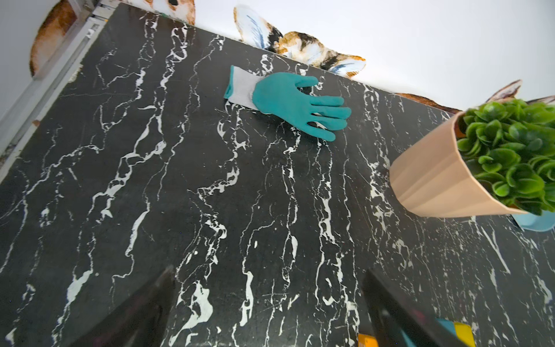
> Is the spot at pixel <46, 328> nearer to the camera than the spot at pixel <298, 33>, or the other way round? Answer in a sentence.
The spot at pixel <46, 328> is closer.
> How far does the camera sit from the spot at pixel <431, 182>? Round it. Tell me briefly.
Roughly 27 centimetres.
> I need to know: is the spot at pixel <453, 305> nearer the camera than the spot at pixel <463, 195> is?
no
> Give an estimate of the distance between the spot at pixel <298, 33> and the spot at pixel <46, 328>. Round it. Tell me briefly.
Roughly 53 centimetres.
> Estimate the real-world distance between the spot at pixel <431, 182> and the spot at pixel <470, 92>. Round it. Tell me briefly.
~39 centimetres
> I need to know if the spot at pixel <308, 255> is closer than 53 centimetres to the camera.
yes
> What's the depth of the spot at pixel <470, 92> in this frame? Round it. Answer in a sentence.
I'd estimate 47 centimetres.
